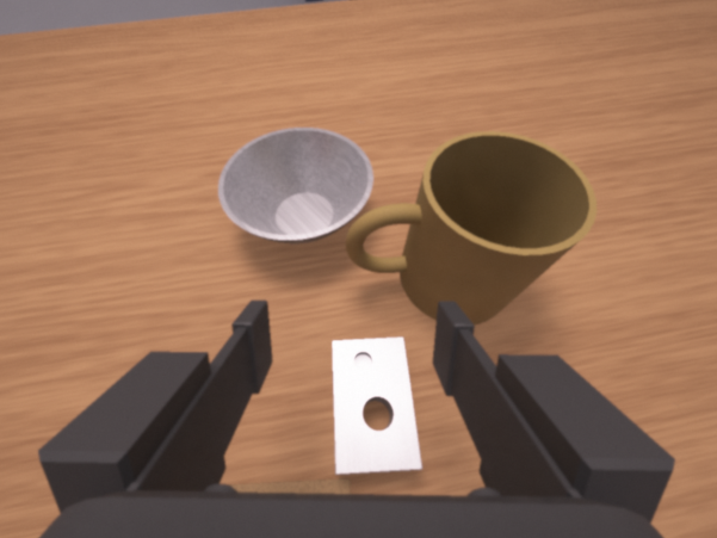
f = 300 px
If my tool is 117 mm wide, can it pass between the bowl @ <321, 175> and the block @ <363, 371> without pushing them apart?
No
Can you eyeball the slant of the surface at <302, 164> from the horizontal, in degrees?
54
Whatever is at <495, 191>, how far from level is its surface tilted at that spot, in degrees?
90
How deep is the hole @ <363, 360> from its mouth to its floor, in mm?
8
